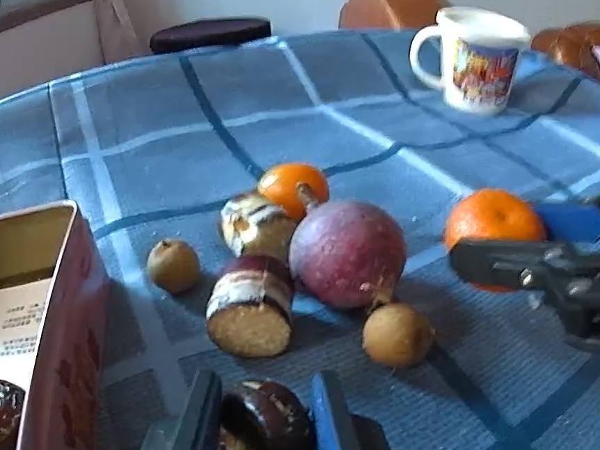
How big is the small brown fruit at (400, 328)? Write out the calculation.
Physical size ≈ 2.4 cm
Edges: (388, 365), (408, 305)
Apparent size = √((408 − 388)² + (365 − 305)²) = 63 px
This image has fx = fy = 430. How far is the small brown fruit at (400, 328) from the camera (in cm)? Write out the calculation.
Depth = focal length × physical size ÷ apparent size = 430 × 2.4 ÷ 63 = 16.4 cm
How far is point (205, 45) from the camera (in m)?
1.74
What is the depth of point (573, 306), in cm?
9.2
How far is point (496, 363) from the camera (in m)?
0.16
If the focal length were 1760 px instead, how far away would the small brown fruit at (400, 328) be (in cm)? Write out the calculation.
Depth = focal length × physical size ÷ apparent size = 1760 × 2.4 ÷ 63 = 67.0 cm
